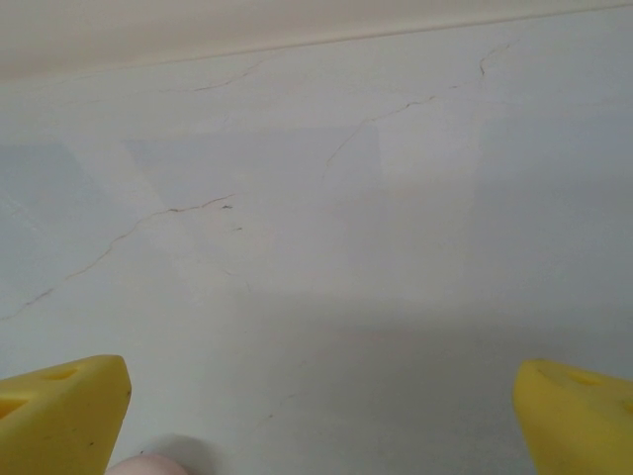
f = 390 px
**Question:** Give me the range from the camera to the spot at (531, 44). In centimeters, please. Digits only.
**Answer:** 30.9

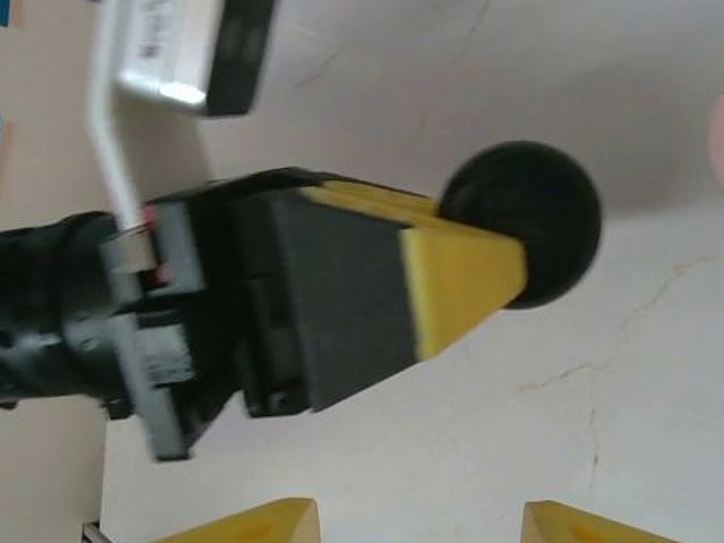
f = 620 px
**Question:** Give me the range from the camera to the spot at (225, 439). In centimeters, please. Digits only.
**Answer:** 48.1

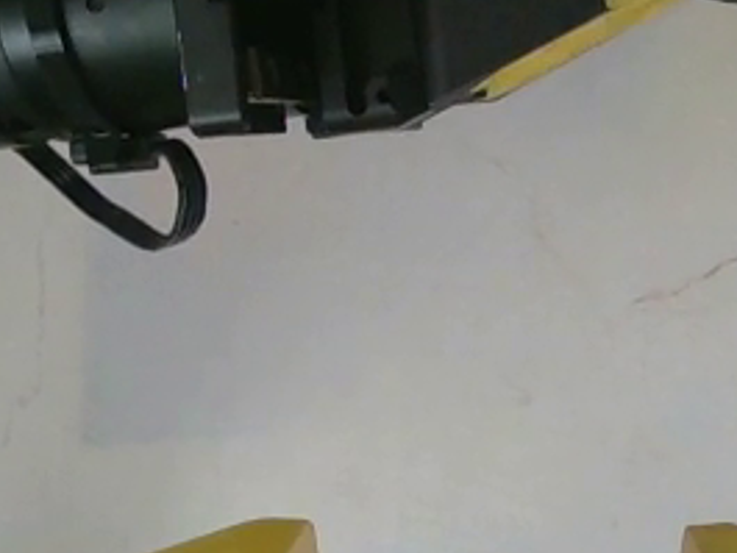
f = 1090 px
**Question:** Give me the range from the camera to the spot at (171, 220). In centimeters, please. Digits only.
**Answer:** 47.3

